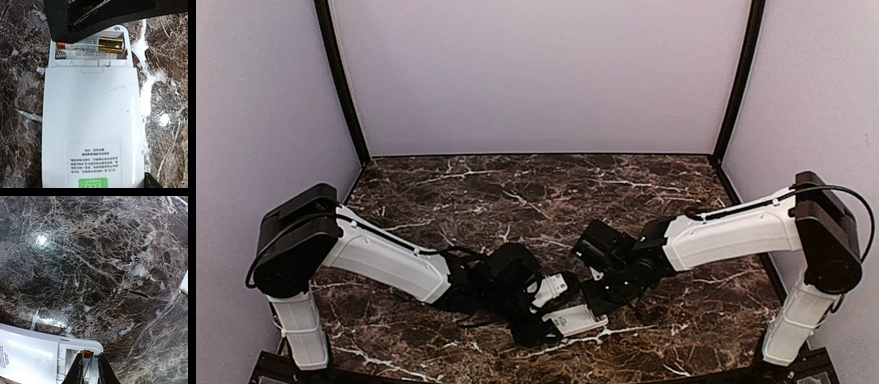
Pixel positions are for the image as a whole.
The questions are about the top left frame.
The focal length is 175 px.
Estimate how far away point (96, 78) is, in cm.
9.7
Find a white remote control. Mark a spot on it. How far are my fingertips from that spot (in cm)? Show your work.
Where the fingertips would meet: pixel (93, 182), depth ≈ 9.2 cm
White remote control: pixel (91, 120), depth ≈ 8.9 cm
Ahead = object depth − fingertip depth = 8.9 − 9.2 = -0.3 cm
Right of the fingertips ≈ -0.1 cm
Down from the fingertips ≈ -3.8 cm
Total distance = √(ahead² + right² + down²) = √((-0.3)² + (-0.1)² + (-3.8)²) = 3.8 cm
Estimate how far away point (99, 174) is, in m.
0.08
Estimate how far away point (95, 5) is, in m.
0.09
